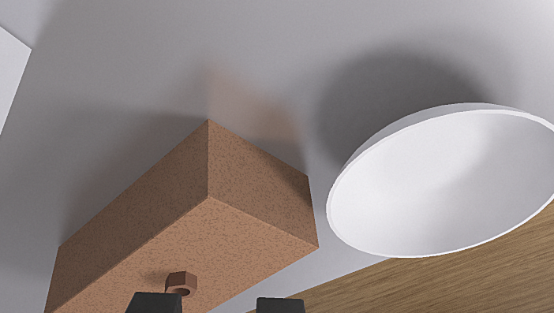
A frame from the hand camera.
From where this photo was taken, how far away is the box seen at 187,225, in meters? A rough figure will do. It's about 0.31 m away.
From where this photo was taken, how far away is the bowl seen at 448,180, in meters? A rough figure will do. It's about 0.40 m away.
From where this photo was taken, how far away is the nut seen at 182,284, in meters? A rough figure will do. It's about 0.34 m away.
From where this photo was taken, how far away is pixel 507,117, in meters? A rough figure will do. It's about 0.33 m away.
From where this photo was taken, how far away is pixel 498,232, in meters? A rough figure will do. It's about 0.39 m away.
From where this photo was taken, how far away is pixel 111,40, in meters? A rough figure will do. It's about 0.28 m away.
